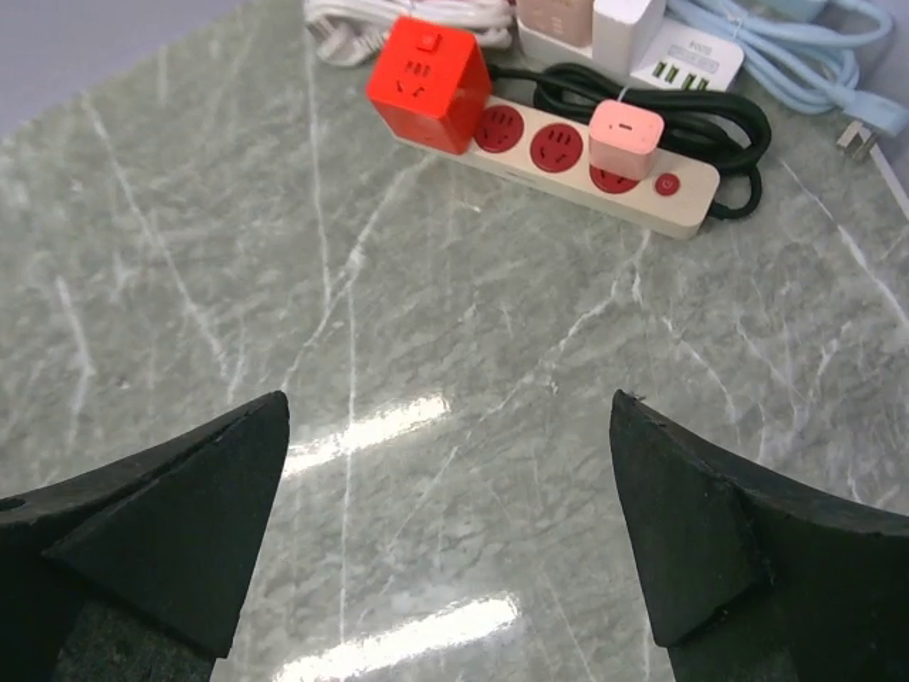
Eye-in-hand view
<question>If the wrist turned the camera away from the white multi-port charger, would it be turning left or right?</question>
<answer>left</answer>
<question>Swinging the camera right or left: which one points it more at the white multi-port charger?</question>
<answer>right</answer>
<question>Slicing the image top to bottom at a point between the beige power strip and the red cube adapter, would the red cube adapter be in the right or left half?</question>
<answer>left</answer>
<question>If a tool sweeps the red cube adapter rightward in the camera image, does the red cube adapter get closer to the beige power strip?</question>
<answer>yes</answer>
